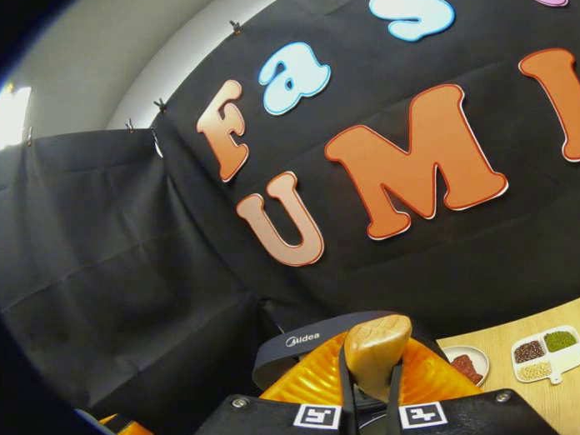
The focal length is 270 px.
the surface at (x=340, y=376) depth value - 93mm
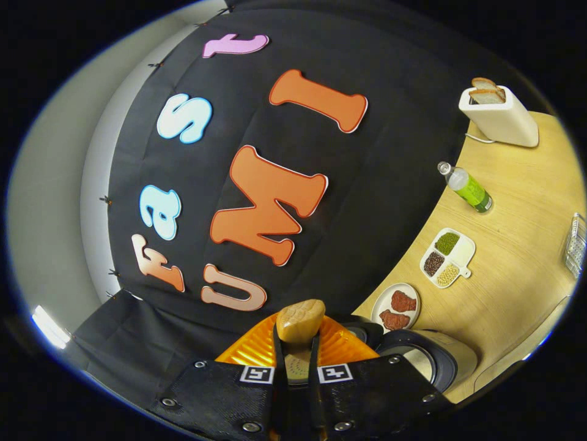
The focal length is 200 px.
the surface at (x=293, y=261) depth value - 696mm
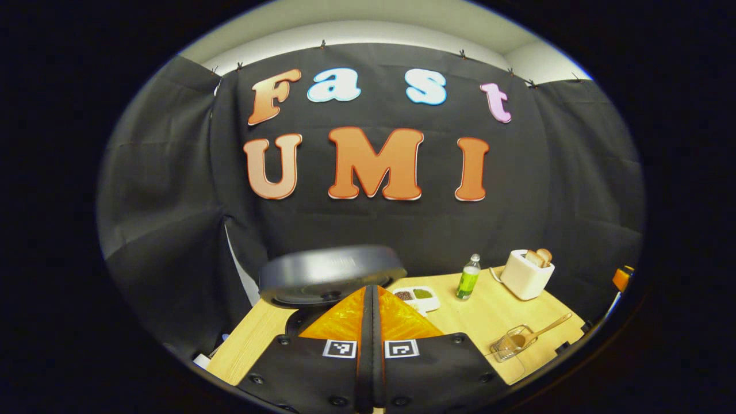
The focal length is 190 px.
the surface at (x=231, y=267) depth value - 805mm
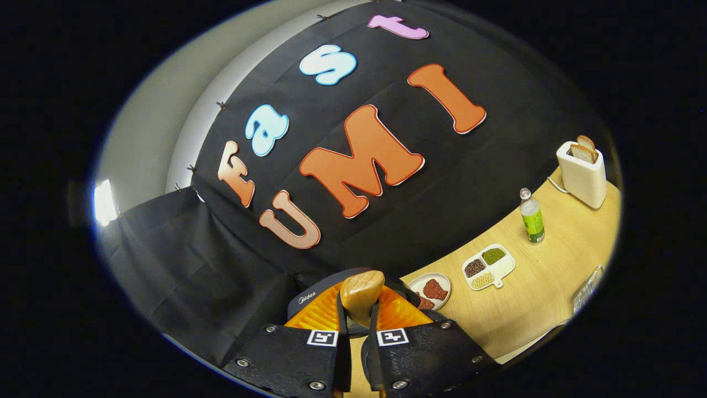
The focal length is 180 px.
the surface at (x=474, y=304) depth value - 336mm
